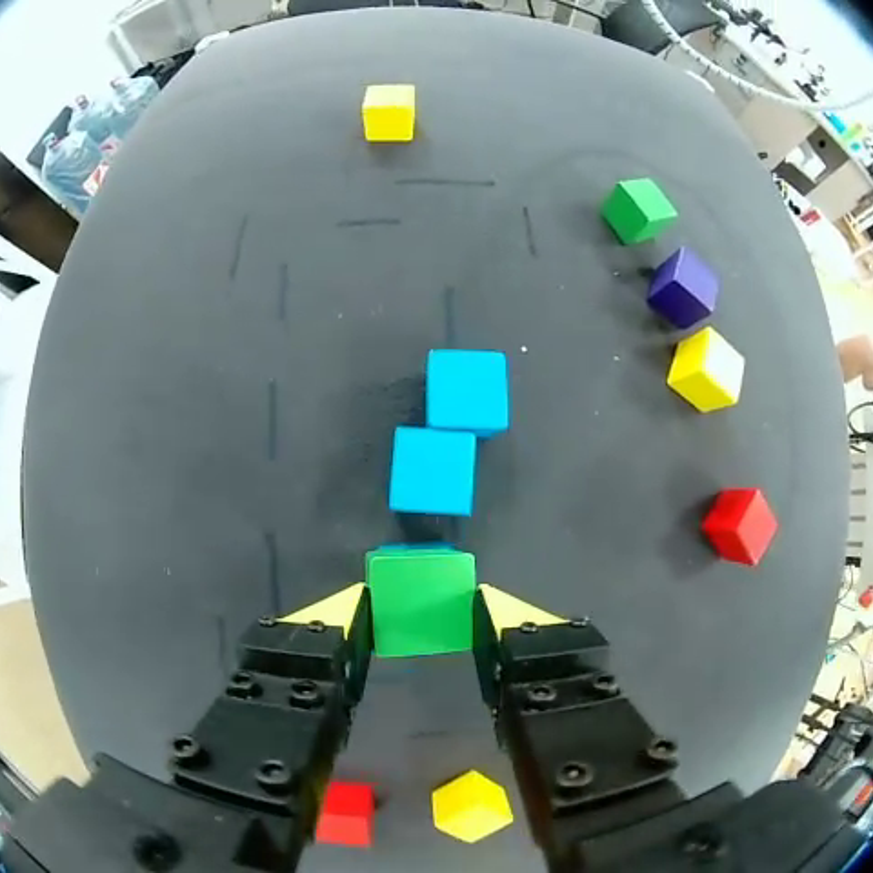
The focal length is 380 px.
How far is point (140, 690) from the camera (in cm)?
14.7
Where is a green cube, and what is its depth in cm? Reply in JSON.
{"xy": [635, 210], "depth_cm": 15.7}
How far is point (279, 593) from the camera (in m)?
0.159
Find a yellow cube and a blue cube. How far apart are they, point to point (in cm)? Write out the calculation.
Yellow cube: pixel (704, 373), depth ≈ 14.6 cm
Blue cube: pixel (433, 462), depth ≈ 13.8 cm
Gap across the image ≈ 13.8 cm
Depth gap = 14.6 - 13.8 = 0.8 cm
Total distance = sqrt(gap across the image^2 + depth gap^2) = sqrt(13.8^2 + 0.8^2) = 13.8 cm
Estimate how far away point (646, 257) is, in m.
0.183
